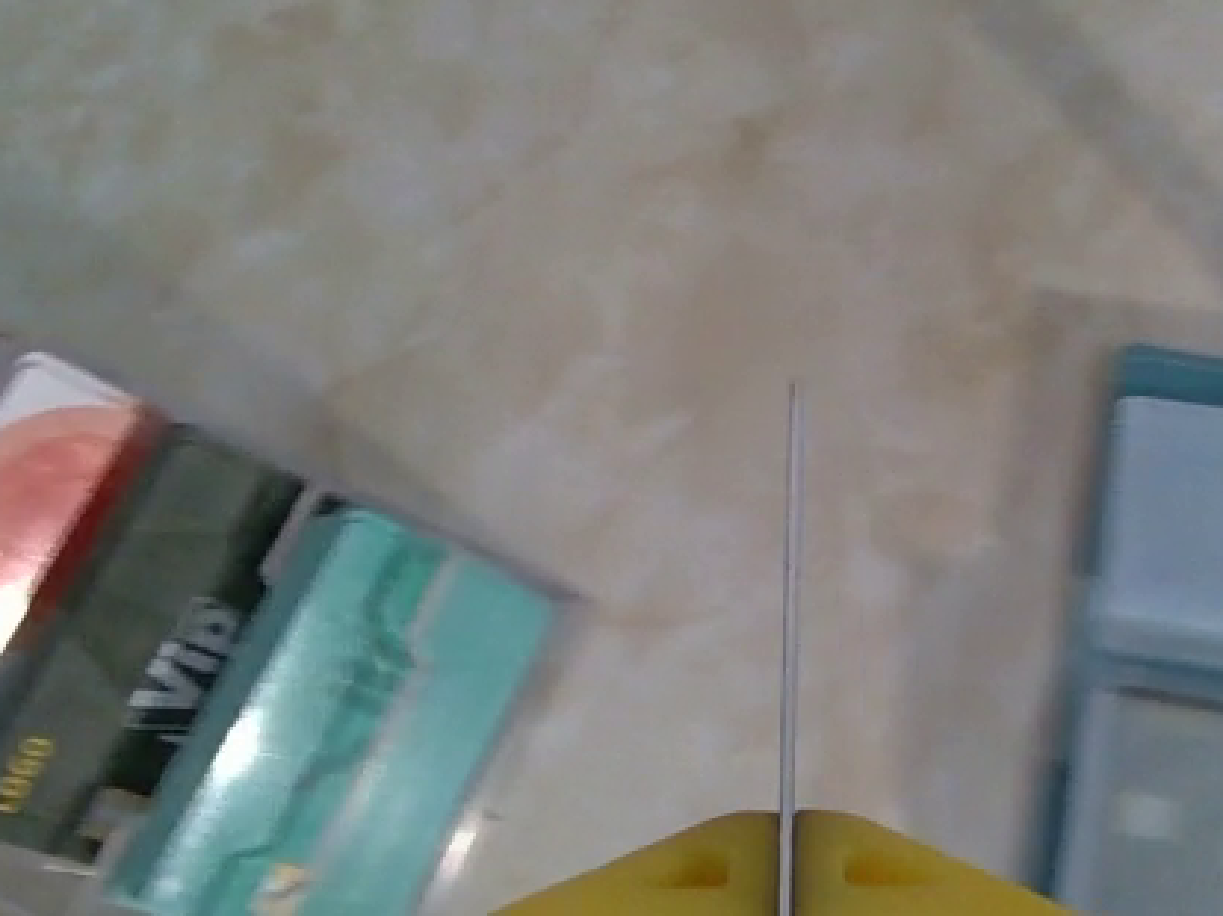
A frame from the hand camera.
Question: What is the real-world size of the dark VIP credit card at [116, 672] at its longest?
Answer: around 8.6 cm

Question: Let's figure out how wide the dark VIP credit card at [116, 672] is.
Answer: About 3.3 cm across.

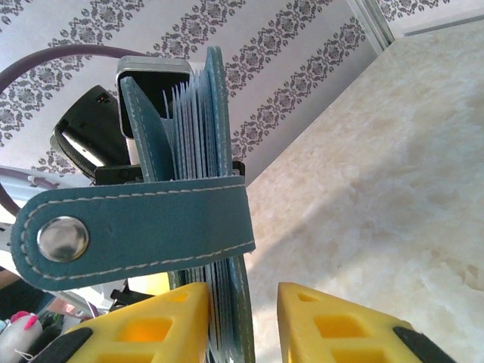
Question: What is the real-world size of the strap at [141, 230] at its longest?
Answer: around 5.6 cm

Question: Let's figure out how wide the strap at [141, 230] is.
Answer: About 2.2 cm across.

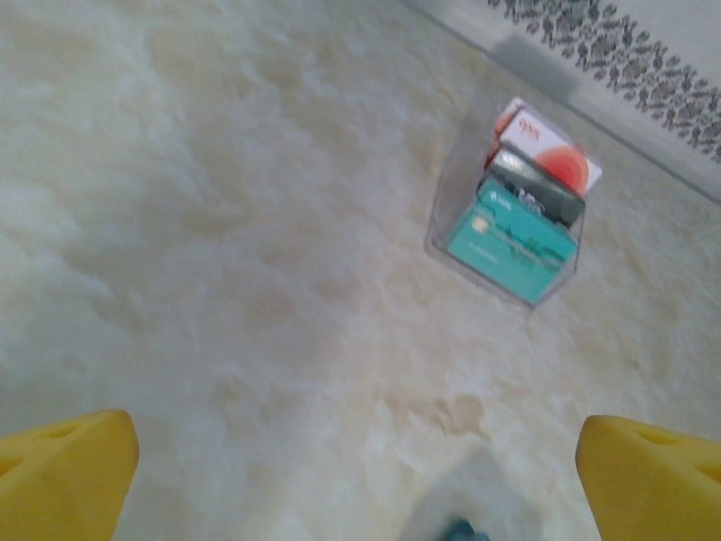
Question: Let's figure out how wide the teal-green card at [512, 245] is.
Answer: About 5.8 cm across.

